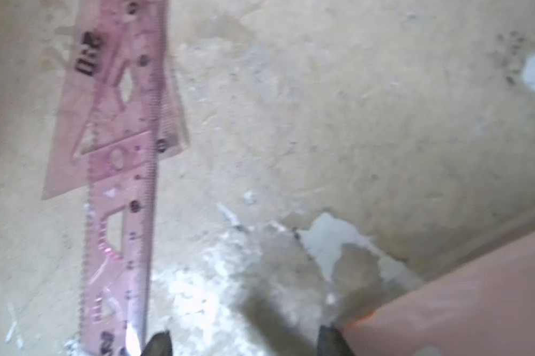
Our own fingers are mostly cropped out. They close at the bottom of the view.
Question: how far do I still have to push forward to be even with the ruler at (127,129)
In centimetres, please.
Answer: approximately 6.2 cm

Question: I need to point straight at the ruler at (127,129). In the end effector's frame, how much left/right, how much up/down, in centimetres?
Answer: left by 4.4 cm and up by 3.3 cm

